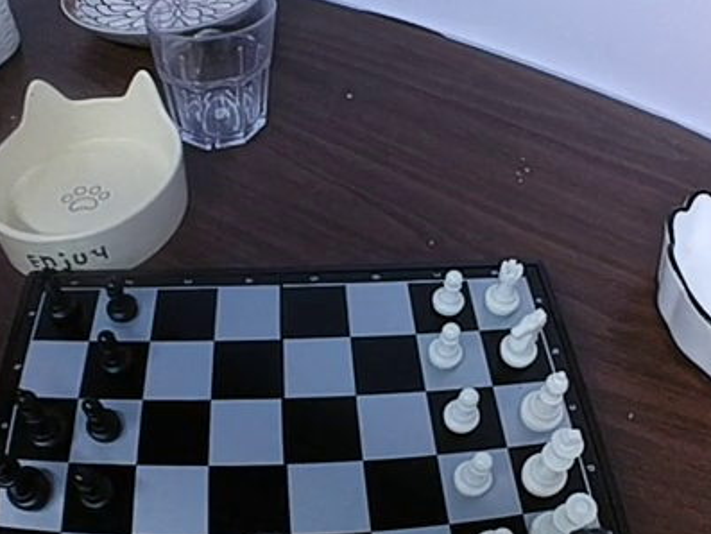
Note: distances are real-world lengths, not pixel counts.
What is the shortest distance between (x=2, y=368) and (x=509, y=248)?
0.286 m

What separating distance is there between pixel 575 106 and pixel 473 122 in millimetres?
98

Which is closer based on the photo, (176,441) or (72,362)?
(176,441)

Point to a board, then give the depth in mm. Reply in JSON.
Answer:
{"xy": [287, 423], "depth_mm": 257}

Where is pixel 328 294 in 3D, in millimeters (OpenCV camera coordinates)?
(-13, 14, 304)

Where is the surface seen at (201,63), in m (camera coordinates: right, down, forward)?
(-0.094, -0.120, 0.342)

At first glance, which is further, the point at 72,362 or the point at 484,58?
the point at 484,58

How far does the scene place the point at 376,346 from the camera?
28.4 centimetres

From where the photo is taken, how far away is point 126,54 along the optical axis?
1.559 ft

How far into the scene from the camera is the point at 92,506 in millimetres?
223

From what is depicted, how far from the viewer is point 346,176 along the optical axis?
38.6cm

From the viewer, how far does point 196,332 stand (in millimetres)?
284

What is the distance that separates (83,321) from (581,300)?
0.877 feet

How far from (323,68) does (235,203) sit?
0.539 ft

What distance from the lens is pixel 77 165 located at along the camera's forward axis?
0.366 meters

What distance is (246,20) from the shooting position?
0.396m

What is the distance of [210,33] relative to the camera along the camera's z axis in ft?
1.296
